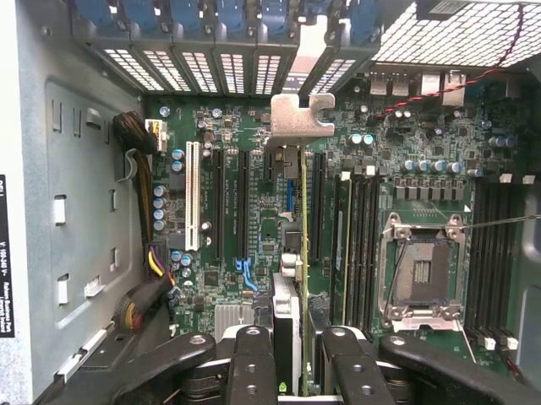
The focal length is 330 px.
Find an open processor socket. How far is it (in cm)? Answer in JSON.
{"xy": [421, 269], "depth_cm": 28.9}
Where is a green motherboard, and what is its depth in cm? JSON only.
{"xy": [254, 228], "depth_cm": 27.9}
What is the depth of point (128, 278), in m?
0.241
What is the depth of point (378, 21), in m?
0.159
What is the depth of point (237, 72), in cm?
20.7
